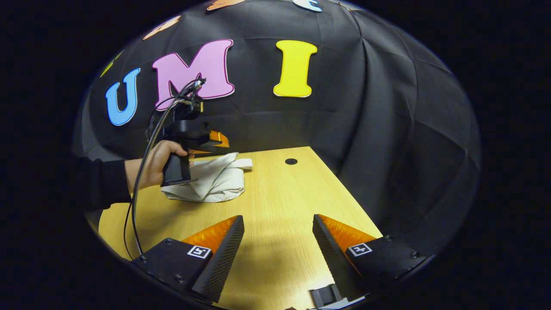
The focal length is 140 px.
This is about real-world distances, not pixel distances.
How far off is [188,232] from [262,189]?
0.937 feet

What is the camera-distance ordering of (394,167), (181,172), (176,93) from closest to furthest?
(181,172) → (176,93) → (394,167)

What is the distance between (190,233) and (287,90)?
0.656 meters

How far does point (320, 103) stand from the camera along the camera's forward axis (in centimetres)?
55.4

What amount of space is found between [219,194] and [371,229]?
0.468m

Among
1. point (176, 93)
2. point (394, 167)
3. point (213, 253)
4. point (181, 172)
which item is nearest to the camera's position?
point (213, 253)

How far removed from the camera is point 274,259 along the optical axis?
8.52 inches

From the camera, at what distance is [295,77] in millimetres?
465

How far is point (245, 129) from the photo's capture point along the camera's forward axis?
58.6 centimetres

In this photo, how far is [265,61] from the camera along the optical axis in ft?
1.336

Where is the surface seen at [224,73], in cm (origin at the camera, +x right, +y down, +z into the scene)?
(-20.0, -36.9, 40.5)

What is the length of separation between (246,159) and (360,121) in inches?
23.04

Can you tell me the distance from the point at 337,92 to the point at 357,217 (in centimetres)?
58.0

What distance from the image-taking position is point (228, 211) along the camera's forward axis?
35.6cm

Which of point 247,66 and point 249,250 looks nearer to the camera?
point 249,250

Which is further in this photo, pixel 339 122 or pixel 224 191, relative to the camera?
pixel 339 122

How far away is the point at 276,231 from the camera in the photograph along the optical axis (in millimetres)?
292

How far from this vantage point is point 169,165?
0.678 feet

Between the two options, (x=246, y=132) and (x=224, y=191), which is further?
(x=246, y=132)

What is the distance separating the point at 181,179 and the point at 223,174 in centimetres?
25.1

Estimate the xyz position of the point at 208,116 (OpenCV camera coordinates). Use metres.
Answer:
(-0.284, -0.199, 0.508)

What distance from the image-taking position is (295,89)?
50.2 cm

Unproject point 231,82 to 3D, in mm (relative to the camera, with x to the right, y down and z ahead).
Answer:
(-174, -334, 438)
